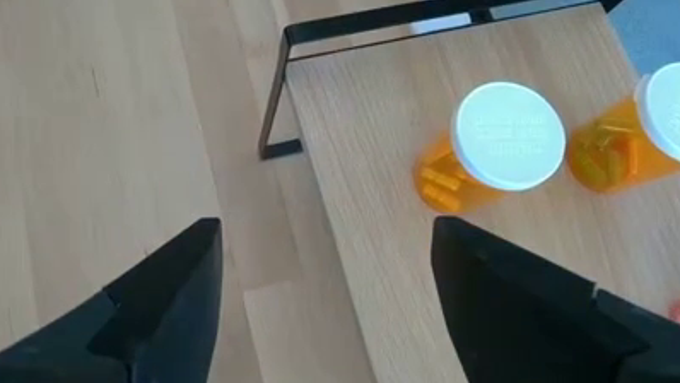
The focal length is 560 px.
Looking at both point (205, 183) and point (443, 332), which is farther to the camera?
point (205, 183)

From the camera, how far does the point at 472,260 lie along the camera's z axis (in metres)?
0.091

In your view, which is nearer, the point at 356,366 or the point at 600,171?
the point at 600,171

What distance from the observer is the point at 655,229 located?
12.20 inches

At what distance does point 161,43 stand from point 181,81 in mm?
39

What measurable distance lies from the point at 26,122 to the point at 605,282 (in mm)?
397

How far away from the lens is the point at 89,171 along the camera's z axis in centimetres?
39.3

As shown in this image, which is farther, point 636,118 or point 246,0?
point 246,0

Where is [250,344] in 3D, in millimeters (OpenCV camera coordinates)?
(-64, 106, 386)

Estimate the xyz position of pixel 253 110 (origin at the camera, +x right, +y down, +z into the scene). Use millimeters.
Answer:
(-70, -66, 434)

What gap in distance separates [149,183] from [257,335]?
0.447ft

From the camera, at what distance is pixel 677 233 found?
1.022 feet

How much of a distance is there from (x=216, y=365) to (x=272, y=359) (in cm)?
3.9

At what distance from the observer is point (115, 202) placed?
39.1 cm

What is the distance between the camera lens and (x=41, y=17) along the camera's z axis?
41.8 cm

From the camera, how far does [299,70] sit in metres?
0.291

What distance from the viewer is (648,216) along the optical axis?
0.311 m

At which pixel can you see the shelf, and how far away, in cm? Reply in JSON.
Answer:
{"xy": [400, 252], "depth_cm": 27.8}
